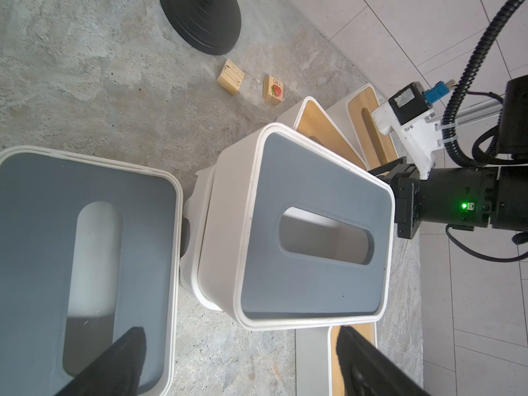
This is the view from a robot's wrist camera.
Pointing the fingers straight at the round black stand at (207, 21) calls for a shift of 2 inches left and 6 inches up.
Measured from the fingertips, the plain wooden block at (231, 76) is 12 inches away.
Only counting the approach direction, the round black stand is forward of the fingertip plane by 11 inches.
